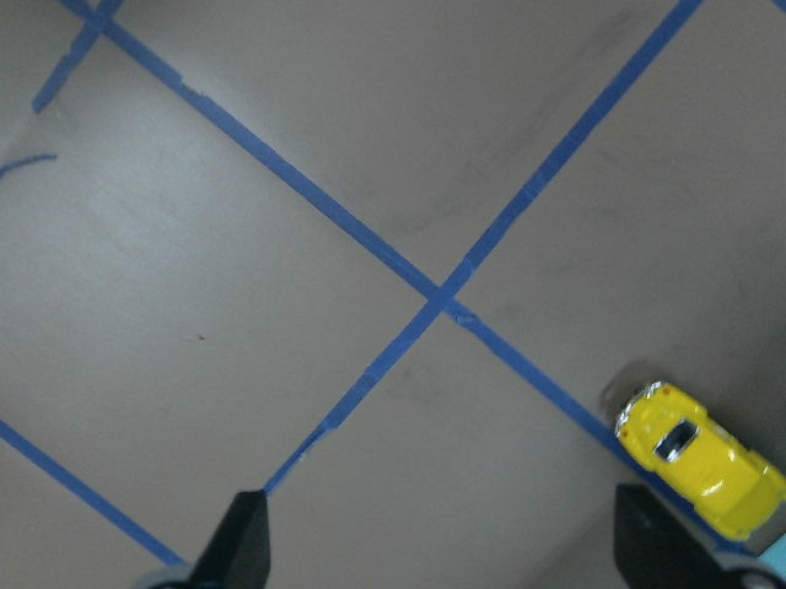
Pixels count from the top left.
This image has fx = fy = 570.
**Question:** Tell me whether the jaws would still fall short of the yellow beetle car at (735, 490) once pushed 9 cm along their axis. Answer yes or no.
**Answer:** yes

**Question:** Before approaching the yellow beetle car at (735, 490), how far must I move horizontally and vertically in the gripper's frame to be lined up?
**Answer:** 17.2 cm right; 6.2 cm down

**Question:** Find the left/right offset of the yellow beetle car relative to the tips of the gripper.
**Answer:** 17.2 cm right

